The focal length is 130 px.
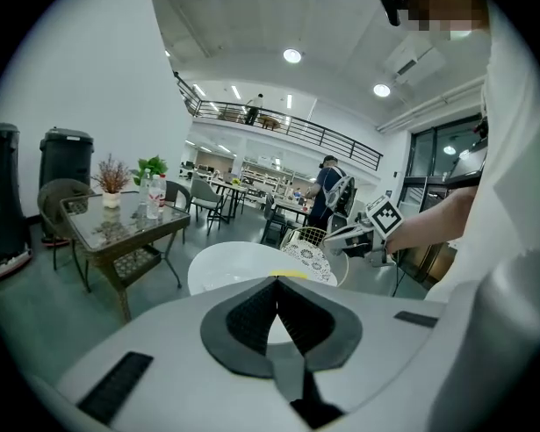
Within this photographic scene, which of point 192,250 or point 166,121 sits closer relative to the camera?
point 192,250

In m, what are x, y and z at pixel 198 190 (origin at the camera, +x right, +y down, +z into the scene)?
(-1.002, -0.347, 1.732)

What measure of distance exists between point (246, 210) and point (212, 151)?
11.645ft

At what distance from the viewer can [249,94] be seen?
4.451m

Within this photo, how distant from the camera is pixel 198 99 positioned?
12.770 ft

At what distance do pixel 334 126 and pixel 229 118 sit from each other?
4.085m

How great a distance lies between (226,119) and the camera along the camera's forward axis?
13.950ft

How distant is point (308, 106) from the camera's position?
441.2cm

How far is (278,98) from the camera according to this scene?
4417mm

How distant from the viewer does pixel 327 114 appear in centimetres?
419.5

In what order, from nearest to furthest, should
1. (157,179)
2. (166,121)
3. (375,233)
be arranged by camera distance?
(375,233) → (157,179) → (166,121)

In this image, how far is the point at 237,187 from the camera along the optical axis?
245.9 centimetres

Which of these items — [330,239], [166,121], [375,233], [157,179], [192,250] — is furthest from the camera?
[166,121]

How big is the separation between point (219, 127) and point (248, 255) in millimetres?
5294

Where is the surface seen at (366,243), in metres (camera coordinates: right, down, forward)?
(0.218, 0.065, 0.258)

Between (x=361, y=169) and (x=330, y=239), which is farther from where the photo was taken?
(x=361, y=169)

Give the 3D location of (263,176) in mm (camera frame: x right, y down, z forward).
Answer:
(-230, -1445, 4776)

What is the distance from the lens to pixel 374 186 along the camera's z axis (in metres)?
4.258

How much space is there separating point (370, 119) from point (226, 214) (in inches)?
249.12

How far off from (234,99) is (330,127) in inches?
171.42

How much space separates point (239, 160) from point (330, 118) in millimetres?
3928

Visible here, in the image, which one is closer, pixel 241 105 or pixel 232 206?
pixel 232 206

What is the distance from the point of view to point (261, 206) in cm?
478.6
